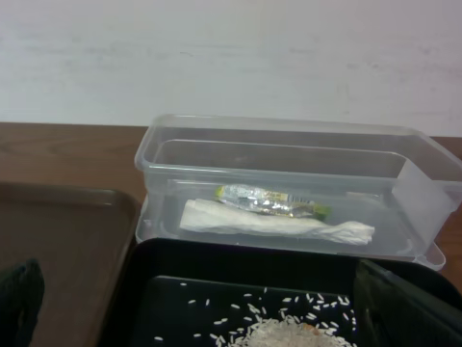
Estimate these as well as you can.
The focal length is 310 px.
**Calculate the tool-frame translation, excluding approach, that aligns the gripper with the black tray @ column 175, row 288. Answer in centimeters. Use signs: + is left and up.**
1.7, -14.8

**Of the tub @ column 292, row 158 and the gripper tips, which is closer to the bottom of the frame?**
the gripper tips

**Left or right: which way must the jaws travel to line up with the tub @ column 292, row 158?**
right

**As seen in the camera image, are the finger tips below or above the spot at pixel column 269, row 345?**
above

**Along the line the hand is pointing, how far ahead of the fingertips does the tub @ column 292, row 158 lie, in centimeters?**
30.3

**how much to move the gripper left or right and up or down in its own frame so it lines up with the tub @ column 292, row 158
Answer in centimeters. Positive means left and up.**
-12.6, -8.0

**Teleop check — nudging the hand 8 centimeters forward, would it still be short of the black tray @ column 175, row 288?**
yes

